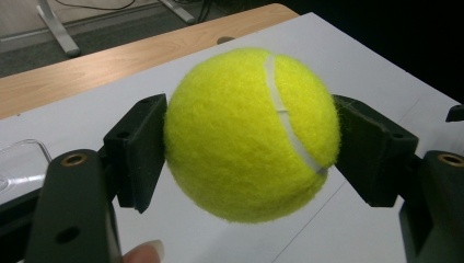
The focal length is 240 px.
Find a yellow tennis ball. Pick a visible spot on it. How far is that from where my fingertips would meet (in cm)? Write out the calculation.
Where the fingertips would meet: at (242, 121), depth ≈ 10.8 cm
Yellow tennis ball: at (252, 134), depth ≈ 6.1 cm
Ahead = object depth - fingertip depth = 6.1 - 10.8 = -4.7 cm
Right of the fingertips ≈ 0.0 cm
Down from the fingertips ≈ 0.5 cm
Distance = √(ahead² + right² + down²) = √((-4.7)² + 0.0² + 0.5²) = 4.7 cm
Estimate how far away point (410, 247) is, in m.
0.07
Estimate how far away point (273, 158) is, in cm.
6.2
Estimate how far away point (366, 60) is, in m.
0.49
